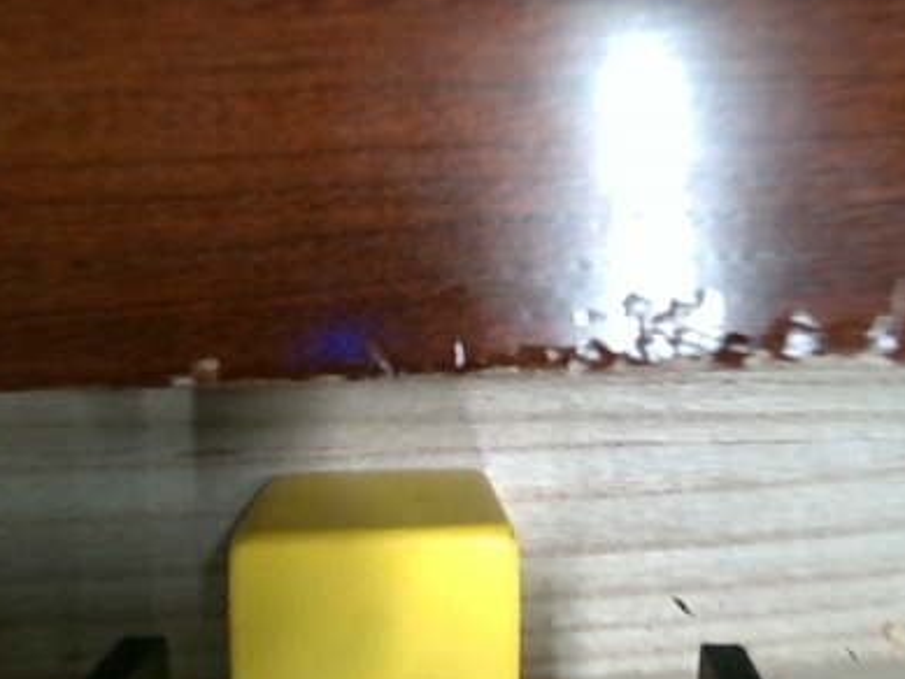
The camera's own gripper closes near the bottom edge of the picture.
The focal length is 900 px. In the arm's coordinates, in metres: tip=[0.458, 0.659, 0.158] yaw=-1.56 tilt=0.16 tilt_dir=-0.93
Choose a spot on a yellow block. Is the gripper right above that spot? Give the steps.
Yellow block: pixel (373, 580)
Spot straight below the gripper: (442, 666)
Error right in the picture ≈ -0.012 m
Error up in the picture ≈ 0.017 m
Picture right, in the arm's axes = (cos(yaw), sin(yaw)) = (cos(-1.56), sin(-1.56)) = (0.011, -1.000)
Picture up, in the arm's axes = (-sin(yaw), cos(yaw)) = (1.000, 0.011)
Move = error right × picture right + error up × picture up = -0.012 × (0.011, -1.000) + 0.017 × (1.000, 0.011) = (0.017, 0.012) m
New position = tip + move = (0.458, 0.659) + (0.017, 0.012) = (0.475, 0.671) m
Distance to move = √(0.017² + 0.012²) = 0.021 m
Lined up (within 0.02 m)? 0.021 ≥ 0.02, so no
